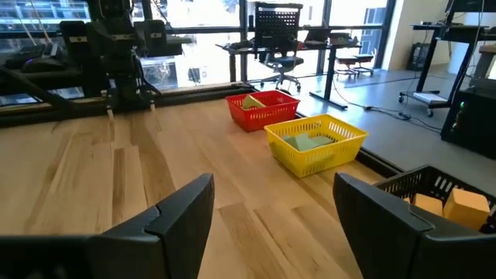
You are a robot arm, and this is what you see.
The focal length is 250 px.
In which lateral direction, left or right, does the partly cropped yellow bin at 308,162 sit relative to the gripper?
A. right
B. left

A

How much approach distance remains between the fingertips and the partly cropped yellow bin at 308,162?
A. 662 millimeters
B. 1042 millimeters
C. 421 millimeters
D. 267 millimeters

D

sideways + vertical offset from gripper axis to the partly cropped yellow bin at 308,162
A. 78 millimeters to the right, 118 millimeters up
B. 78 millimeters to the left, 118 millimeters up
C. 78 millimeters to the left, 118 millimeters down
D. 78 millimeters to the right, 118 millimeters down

D

